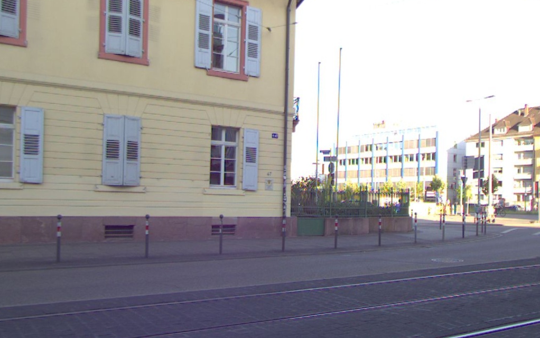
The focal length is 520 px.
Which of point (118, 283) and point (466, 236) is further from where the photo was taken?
point (466, 236)

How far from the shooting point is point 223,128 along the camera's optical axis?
21509 millimetres

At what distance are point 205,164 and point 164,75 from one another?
3.03 metres

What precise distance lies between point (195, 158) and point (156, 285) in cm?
885

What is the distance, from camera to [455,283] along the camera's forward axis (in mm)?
8641

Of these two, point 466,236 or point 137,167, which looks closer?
point 137,167

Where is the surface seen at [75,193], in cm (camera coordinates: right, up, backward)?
(-564, -69, -1508)

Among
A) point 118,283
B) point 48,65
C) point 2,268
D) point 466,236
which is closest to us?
point 118,283

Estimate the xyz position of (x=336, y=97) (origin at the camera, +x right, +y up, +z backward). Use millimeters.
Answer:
(2902, 3006, -23016)

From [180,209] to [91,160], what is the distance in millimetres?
3149

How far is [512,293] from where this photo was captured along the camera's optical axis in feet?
25.1

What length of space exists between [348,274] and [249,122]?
9667 millimetres

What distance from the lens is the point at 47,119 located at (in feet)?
48.3

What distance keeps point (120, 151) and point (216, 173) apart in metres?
6.21

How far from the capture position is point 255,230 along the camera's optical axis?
18159 mm

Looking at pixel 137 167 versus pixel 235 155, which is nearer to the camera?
pixel 137 167

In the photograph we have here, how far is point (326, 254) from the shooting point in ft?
43.7

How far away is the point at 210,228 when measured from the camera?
57.0ft

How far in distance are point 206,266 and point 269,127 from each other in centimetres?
867

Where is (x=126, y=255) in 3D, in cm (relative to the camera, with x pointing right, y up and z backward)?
(-336, -194, -1202)

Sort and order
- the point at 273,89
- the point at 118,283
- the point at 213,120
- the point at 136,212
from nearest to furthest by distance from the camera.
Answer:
the point at 118,283 → the point at 136,212 → the point at 213,120 → the point at 273,89

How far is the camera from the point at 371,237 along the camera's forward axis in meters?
18.2

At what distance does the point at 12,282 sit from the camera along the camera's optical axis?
8.50 m
